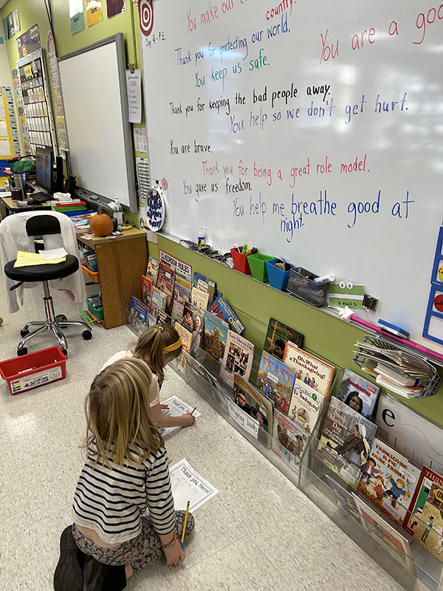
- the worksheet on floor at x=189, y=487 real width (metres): 0.2
